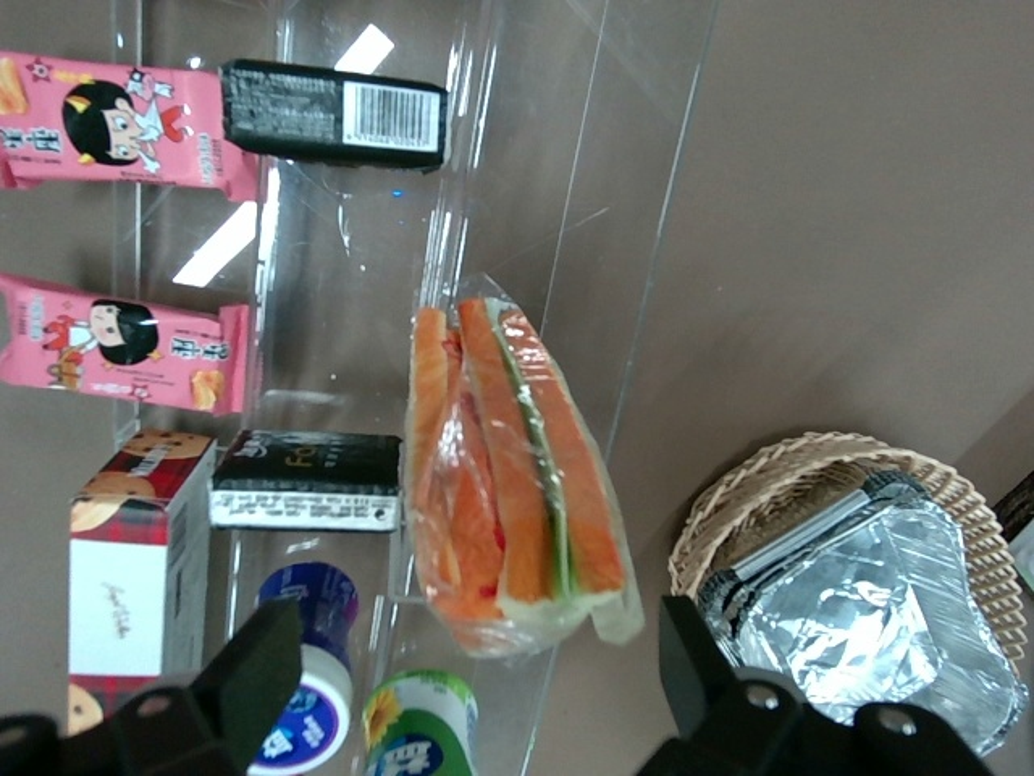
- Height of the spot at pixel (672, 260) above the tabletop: 0.0 centimeters
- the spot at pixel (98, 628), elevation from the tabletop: 11.2 centimeters
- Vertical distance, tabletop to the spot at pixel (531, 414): 21.3 centimeters
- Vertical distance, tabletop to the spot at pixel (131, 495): 10.2 centimeters
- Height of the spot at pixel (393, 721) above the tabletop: 17.4 centimeters
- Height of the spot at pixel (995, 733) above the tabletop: 9.6 centimeters
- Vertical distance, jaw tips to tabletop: 24.6 centimeters
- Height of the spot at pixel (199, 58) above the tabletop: 0.0 centimeters
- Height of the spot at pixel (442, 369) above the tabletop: 18.4 centimeters
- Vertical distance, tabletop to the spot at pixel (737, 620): 8.6 centimeters
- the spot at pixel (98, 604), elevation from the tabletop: 11.2 centimeters
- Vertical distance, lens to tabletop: 37.6 centimeters
